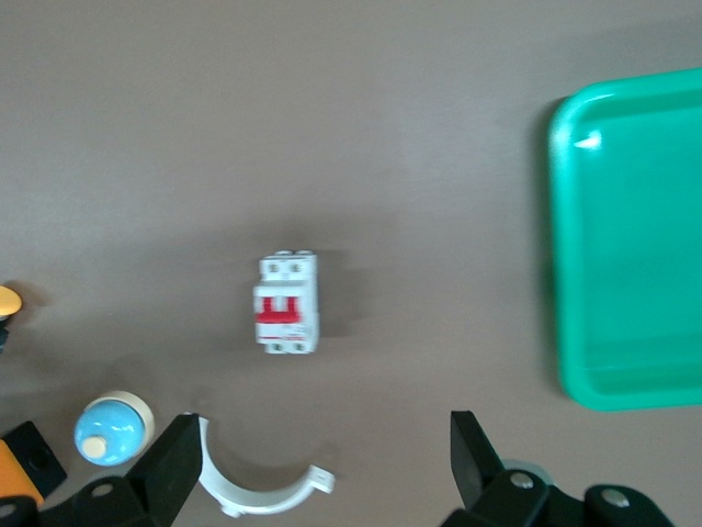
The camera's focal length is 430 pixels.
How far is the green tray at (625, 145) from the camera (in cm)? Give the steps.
True span ≈ 26.6 cm
Edge pixels: (625, 79), (625, 408)
Span in pixels = 408 − 79 = 329 px
Distance = focal length × true span ÷ span in pixels = 430 × 26.6 ÷ 329 = 34.8 cm
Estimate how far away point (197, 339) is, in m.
0.39
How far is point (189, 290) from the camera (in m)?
0.38
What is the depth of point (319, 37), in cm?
34.1
